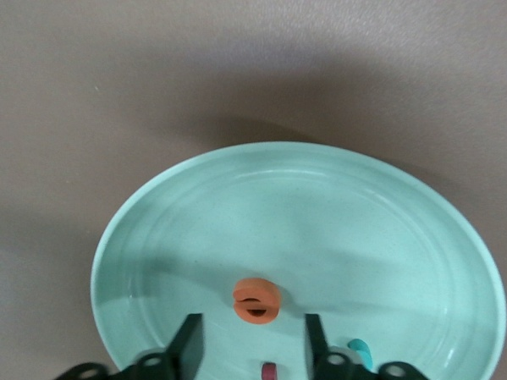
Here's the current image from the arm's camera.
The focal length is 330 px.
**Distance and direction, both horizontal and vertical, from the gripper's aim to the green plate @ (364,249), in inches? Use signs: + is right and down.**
2.1, -1.7

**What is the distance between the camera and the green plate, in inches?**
6.2

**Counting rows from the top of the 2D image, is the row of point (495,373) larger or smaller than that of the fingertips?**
larger

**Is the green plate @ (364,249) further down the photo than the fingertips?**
no

